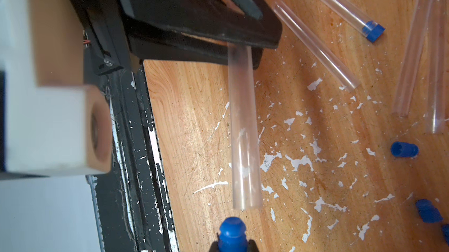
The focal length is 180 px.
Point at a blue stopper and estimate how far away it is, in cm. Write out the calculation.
Pixel: (233, 243)
Opposite edges: (218, 245), (247, 245)
Apparent size = 247 - 218 = 29 px
Real size ≈ 1.4 cm
Distance from the camera = focal length · real size / apparent size = 180 · 1.4 / 29 = 8.7 cm
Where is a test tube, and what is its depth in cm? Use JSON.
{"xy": [316, 46], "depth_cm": 23.0}
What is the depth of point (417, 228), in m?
0.202
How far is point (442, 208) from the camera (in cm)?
19.9
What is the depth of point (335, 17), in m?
0.228
